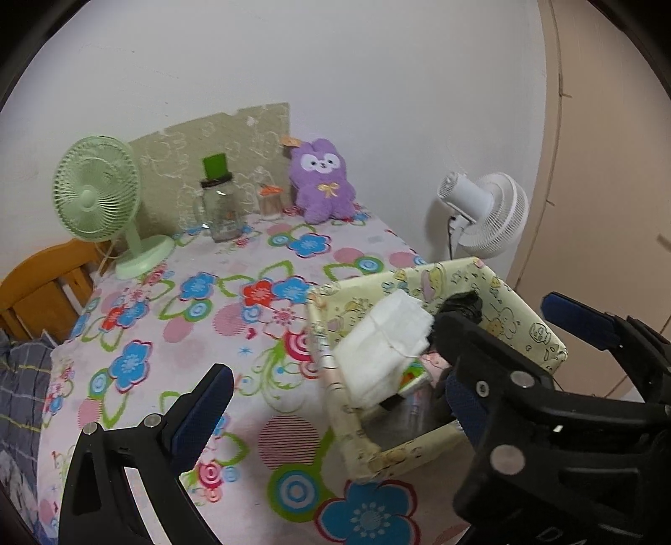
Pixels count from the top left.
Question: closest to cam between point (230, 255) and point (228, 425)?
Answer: Point (228, 425).

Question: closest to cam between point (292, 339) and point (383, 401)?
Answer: Point (383, 401).

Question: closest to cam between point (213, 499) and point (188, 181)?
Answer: Point (213, 499).

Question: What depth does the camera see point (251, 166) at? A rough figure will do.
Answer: About 57 cm.

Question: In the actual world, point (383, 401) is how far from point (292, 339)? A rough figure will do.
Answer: About 15 cm.

